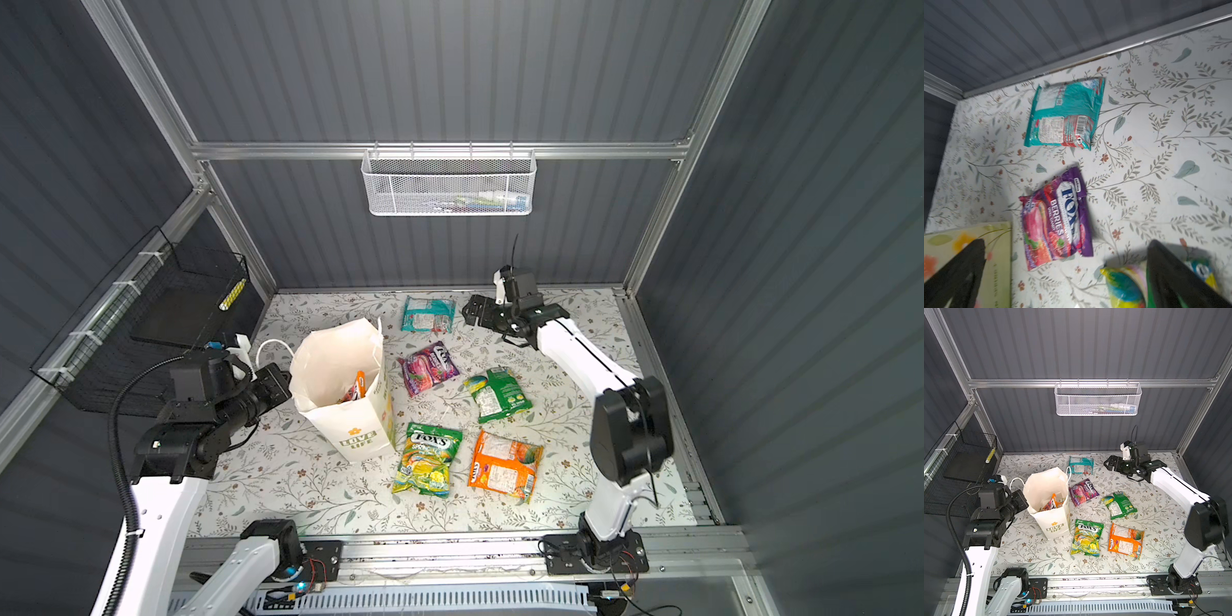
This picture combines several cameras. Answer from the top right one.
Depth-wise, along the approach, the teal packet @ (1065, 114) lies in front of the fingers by 26 centimeters.
